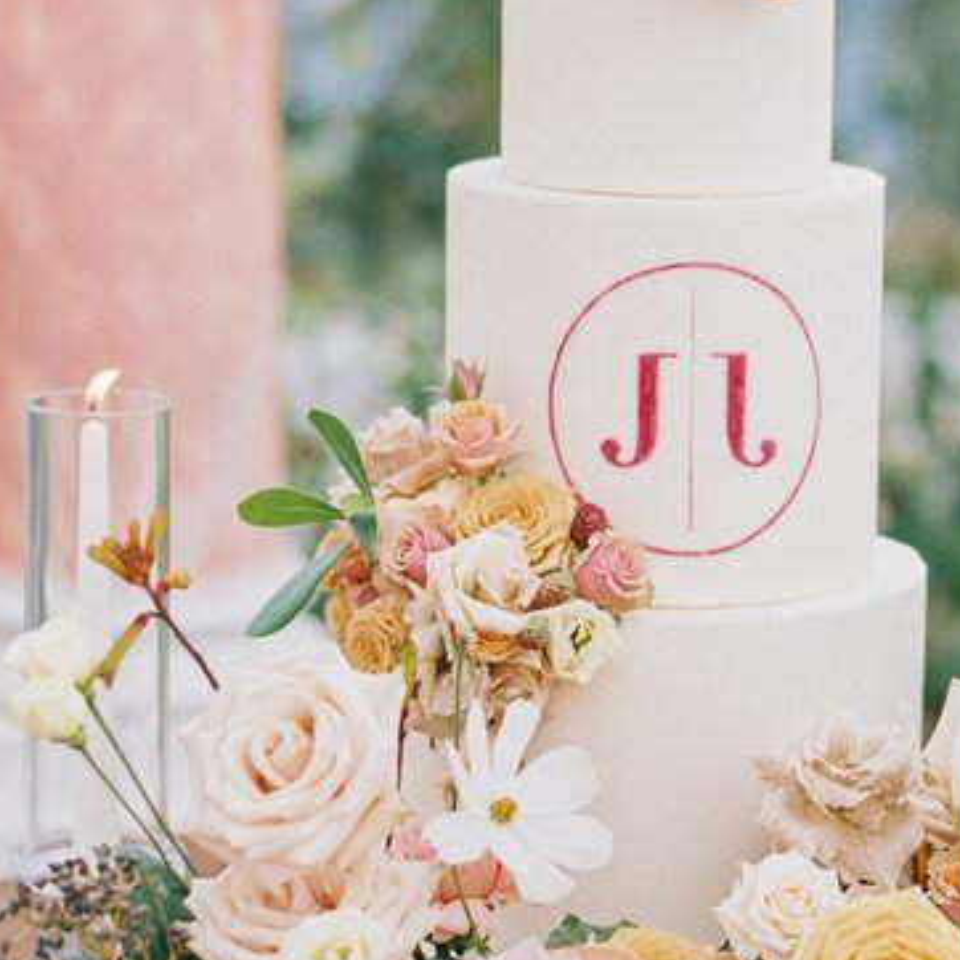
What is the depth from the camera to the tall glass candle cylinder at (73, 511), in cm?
231.8
